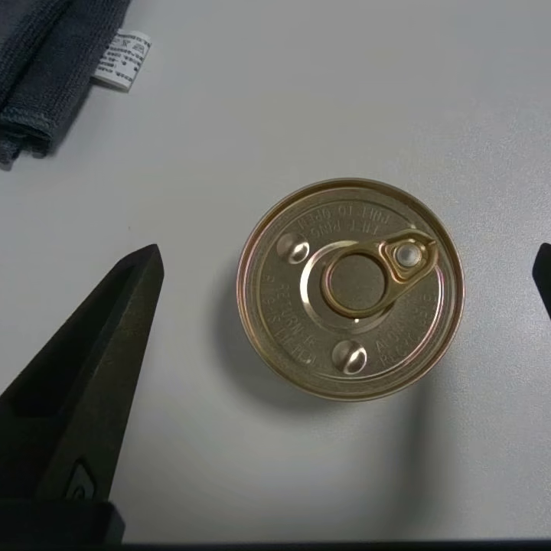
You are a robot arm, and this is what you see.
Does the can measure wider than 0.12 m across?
No
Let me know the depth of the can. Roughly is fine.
About 0.15 m from the camera.
